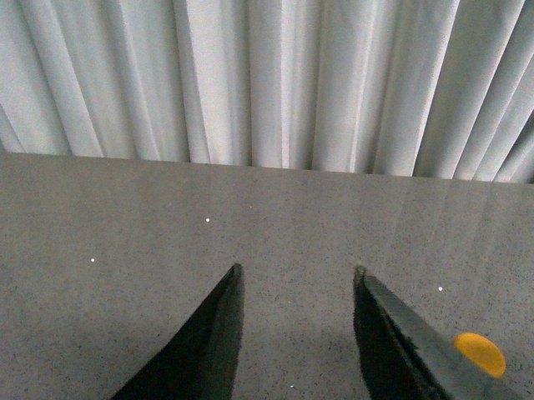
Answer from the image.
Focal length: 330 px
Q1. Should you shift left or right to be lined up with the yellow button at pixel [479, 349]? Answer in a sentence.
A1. The side of the gripper that the yellow button at pixel [479, 349] is on is the right.

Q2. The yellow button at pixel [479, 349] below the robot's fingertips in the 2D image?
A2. Yes.

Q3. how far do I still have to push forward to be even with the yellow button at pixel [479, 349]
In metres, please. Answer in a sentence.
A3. To be level with the yellow button at pixel [479, 349], the gripper must still advance 0.097m.

